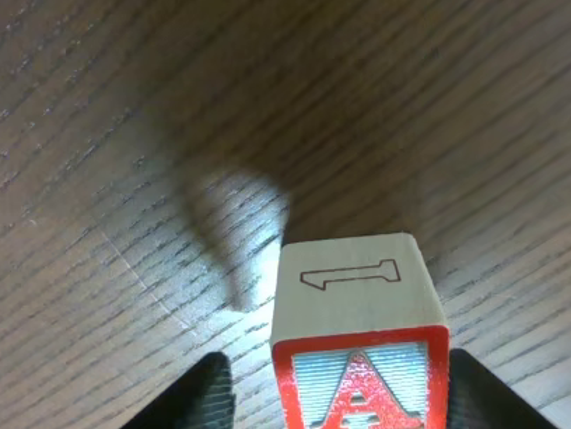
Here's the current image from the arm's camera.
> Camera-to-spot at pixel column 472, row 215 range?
9.4 centimeters
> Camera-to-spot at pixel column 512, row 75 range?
8.1 centimeters
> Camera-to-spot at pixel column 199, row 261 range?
10.3 centimeters
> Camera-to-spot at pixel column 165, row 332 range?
11.3 centimeters
